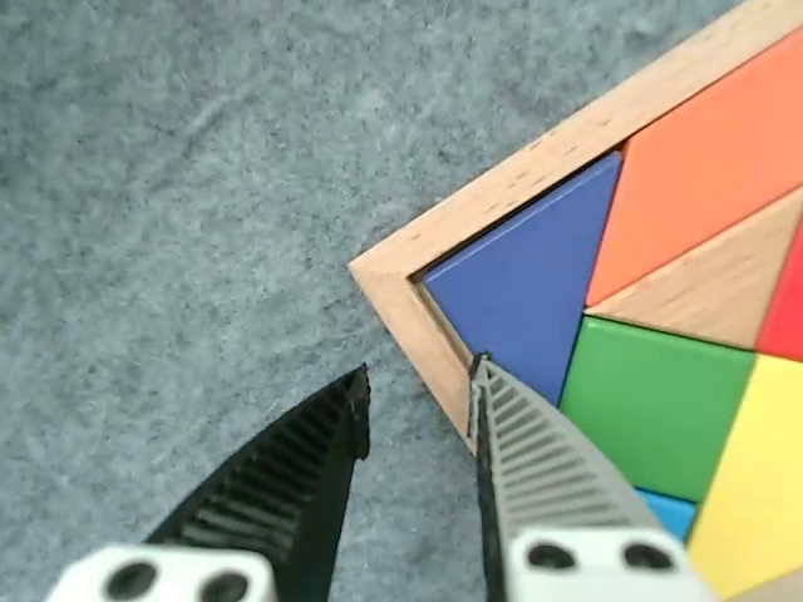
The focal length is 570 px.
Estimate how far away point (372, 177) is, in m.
0.128
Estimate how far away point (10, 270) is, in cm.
14.4
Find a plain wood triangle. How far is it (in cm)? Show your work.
Pixel: (712, 294)
Opposite edges: (693, 248), (750, 348)
Size in pixels = √((750 - 693)² + (348 - 248)²) = 115 px
Physical size ≈ 2.4 cm
Distance = focal length × physical size / size in pixels = 570 × 2.4 / 115 = 11.9 cm
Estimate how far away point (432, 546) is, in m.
0.146
